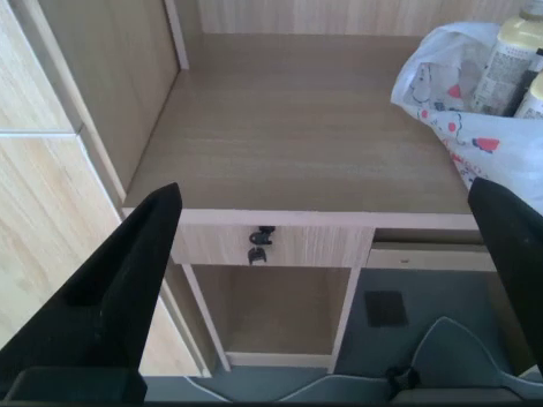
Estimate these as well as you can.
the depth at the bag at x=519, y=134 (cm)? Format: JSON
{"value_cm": 38.2}

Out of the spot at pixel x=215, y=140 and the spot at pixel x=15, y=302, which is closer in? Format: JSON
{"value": "spot at pixel x=215, y=140"}

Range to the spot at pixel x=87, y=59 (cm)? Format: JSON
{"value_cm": 37.1}

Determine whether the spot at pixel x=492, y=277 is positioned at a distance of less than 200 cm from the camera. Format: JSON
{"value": true}

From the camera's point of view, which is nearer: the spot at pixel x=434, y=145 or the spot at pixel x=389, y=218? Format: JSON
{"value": "spot at pixel x=389, y=218"}

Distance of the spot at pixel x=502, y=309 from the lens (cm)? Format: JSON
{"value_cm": 101.1}

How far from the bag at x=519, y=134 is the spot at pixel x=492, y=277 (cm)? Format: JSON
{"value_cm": 86.5}

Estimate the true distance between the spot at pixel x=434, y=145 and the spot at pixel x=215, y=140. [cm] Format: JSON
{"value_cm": 30.4}

